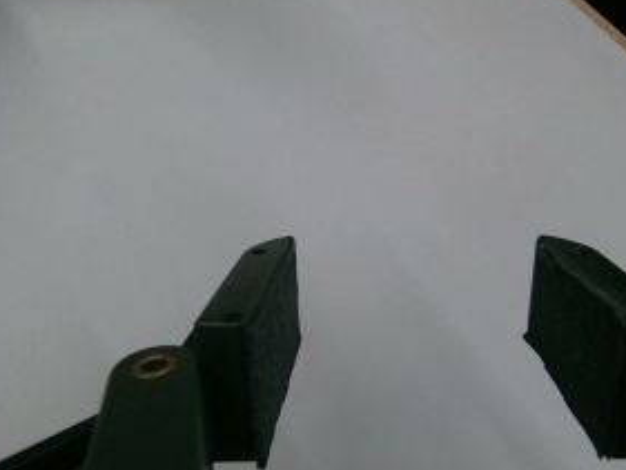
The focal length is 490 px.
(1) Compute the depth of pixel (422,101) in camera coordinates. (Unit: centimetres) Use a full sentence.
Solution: Pixel (422,101) sits 26.9 centimetres from the camera.
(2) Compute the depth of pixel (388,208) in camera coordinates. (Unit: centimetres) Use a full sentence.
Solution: Pixel (388,208) sits 22.2 centimetres from the camera.
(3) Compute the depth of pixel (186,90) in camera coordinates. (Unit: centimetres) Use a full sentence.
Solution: Pixel (186,90) sits 23.3 centimetres from the camera.
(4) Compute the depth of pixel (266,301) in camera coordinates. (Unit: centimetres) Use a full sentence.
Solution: Pixel (266,301) sits 8.0 centimetres from the camera.
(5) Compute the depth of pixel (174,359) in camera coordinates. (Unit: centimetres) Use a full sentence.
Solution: Pixel (174,359) sits 6.9 centimetres from the camera.
